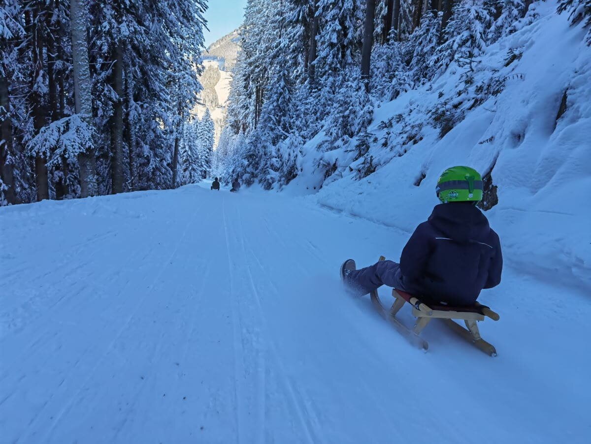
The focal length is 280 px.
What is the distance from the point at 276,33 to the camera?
2867 cm

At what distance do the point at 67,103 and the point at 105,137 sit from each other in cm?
197

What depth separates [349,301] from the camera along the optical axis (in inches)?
129

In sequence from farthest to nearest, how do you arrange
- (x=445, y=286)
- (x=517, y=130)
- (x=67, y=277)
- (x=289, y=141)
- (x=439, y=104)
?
(x=289, y=141) > (x=439, y=104) > (x=517, y=130) > (x=67, y=277) > (x=445, y=286)

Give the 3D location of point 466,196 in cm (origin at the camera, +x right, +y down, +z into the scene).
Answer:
(138, -21, 227)

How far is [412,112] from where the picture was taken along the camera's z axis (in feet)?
33.1

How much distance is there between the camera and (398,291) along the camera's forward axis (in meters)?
2.74

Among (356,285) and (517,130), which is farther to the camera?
(517,130)

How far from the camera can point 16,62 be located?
8.88 meters

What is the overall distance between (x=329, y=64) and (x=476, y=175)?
63.8ft

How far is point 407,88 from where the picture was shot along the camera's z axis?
12742 mm

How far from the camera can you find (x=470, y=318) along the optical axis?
236 centimetres

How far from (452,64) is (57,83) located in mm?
15294

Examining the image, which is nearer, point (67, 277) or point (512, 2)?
point (67, 277)

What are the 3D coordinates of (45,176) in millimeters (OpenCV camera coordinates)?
(-8365, -1525, 9430)

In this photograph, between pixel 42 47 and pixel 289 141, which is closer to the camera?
pixel 42 47

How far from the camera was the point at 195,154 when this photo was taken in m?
44.8

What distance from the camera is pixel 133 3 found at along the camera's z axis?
10000mm

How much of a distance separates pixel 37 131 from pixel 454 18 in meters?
16.6

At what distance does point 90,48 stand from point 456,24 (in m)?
14.3

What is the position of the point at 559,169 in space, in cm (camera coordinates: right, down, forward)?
(362, -72, 386)

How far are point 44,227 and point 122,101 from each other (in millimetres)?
8876

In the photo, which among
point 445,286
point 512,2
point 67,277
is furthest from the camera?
point 512,2
